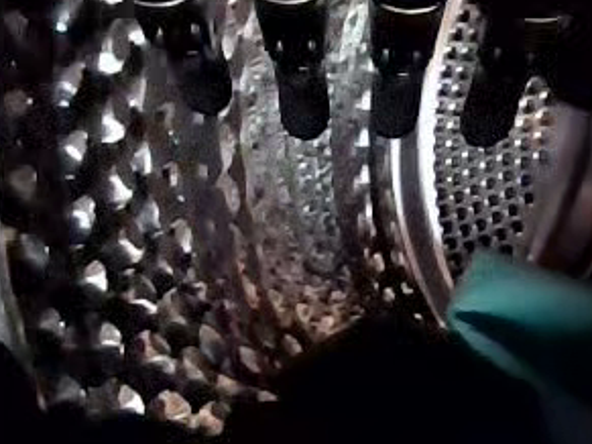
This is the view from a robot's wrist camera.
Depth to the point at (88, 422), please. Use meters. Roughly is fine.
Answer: 0.11 m
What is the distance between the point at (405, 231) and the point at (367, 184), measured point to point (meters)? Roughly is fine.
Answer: 0.05 m
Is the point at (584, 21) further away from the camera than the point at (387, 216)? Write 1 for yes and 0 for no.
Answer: 0
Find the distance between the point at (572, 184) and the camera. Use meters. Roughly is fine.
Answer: 0.46 m
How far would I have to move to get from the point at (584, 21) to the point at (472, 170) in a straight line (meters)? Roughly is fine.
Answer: 0.42 m
